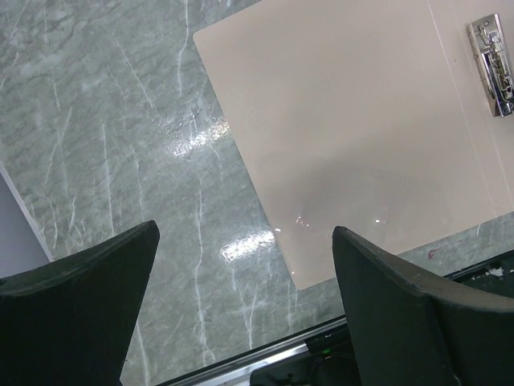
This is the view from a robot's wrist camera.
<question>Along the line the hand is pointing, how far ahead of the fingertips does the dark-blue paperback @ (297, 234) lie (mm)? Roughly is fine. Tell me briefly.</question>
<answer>This image doesn't seem to have a dark-blue paperback in it.</answer>
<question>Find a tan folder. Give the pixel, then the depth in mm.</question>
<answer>(353, 121), 335 mm</answer>
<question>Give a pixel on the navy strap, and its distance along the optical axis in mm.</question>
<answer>This image doesn't seem to have a navy strap in it.</answer>
